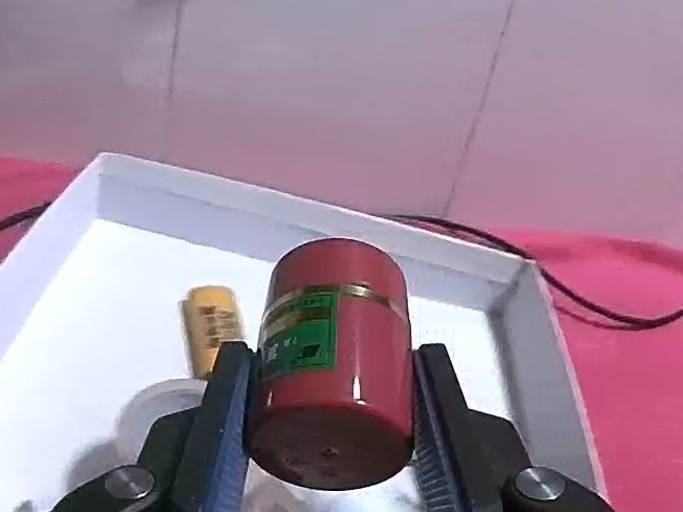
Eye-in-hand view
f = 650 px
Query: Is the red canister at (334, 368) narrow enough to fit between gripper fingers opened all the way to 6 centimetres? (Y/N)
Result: Y
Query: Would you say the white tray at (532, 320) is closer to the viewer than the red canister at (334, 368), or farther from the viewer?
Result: Farther
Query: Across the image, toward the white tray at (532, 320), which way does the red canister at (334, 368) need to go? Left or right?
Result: Right
